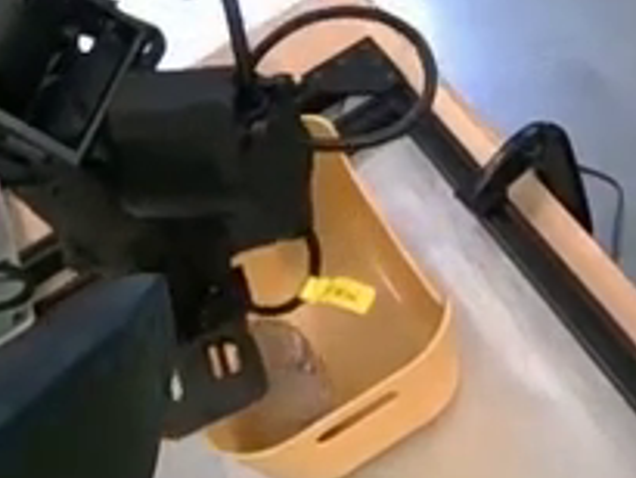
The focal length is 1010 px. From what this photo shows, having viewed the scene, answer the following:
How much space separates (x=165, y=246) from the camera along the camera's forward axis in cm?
47.1

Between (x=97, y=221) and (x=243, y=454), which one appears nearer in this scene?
(x=97, y=221)

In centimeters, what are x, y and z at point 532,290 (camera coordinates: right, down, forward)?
(12.8, 3.0, 59.7)

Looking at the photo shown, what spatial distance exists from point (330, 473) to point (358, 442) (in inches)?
1.05

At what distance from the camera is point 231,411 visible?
471 mm

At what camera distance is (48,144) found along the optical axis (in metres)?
0.386

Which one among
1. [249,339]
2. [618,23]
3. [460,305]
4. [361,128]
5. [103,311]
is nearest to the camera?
[103,311]

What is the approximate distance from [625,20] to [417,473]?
5.032 ft

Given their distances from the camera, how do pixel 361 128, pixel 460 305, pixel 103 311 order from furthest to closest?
pixel 361 128 → pixel 460 305 → pixel 103 311

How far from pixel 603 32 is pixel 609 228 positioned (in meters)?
0.464

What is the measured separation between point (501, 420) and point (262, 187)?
227 mm

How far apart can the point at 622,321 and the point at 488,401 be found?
8.6cm

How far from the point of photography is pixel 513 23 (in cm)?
198.9

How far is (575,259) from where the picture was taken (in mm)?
587

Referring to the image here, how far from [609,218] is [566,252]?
110.1cm

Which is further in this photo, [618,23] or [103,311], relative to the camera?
[618,23]

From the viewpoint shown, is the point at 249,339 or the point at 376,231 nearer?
the point at 249,339

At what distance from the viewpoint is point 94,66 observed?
407 millimetres

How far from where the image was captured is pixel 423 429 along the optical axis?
0.572 meters

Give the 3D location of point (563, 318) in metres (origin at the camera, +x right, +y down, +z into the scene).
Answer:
(0.141, 0.045, 0.577)

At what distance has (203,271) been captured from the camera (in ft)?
1.613

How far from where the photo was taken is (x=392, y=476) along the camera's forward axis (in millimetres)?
563

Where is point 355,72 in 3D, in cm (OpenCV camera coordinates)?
(2.8, -12.2, 73.2)
